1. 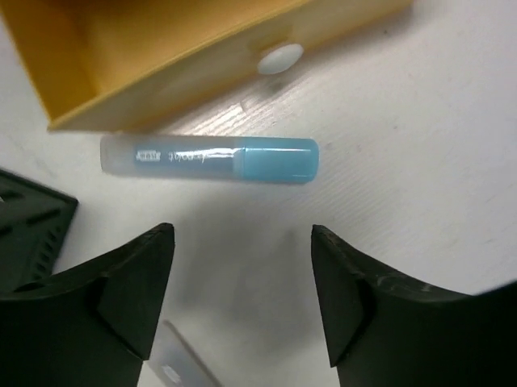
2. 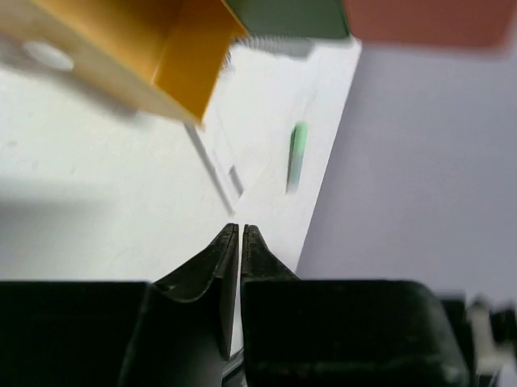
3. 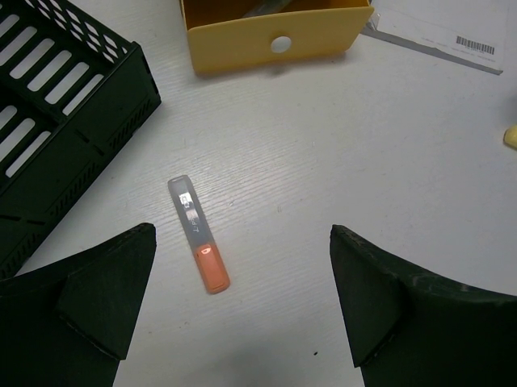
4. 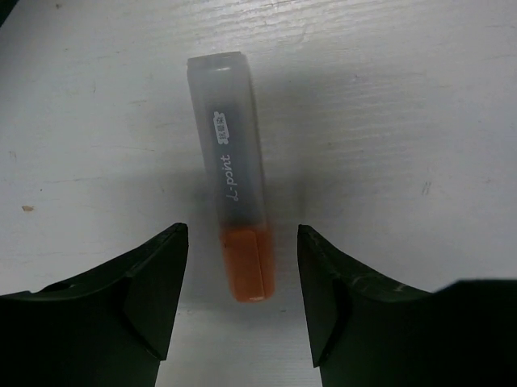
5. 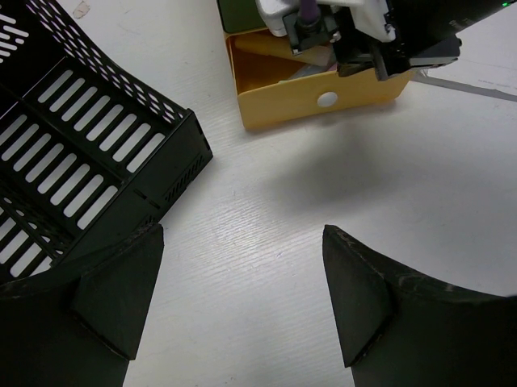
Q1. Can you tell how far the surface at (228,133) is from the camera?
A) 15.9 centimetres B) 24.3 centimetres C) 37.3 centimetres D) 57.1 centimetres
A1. C

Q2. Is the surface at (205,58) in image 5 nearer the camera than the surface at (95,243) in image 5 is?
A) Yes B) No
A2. B

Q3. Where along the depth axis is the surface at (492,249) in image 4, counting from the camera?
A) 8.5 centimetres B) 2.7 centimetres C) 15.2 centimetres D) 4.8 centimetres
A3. C

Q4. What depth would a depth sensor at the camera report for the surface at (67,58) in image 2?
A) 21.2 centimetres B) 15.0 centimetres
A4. B

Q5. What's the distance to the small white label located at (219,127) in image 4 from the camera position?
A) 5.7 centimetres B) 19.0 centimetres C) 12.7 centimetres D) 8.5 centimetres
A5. C

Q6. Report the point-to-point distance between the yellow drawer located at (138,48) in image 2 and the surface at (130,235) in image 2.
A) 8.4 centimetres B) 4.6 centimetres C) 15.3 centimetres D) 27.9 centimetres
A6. C

